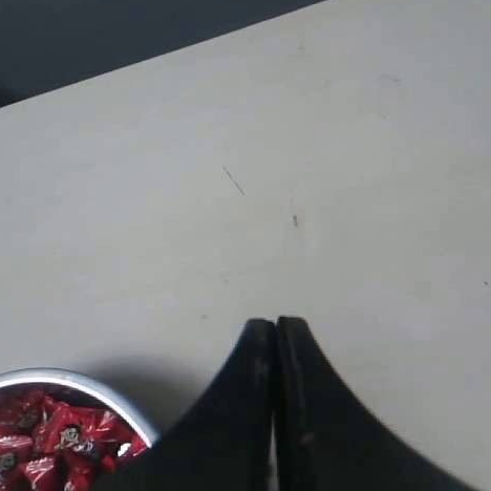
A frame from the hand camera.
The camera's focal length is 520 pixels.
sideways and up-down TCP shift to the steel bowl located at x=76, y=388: left by 11 cm; down by 12 cm
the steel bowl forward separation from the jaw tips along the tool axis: 14 cm
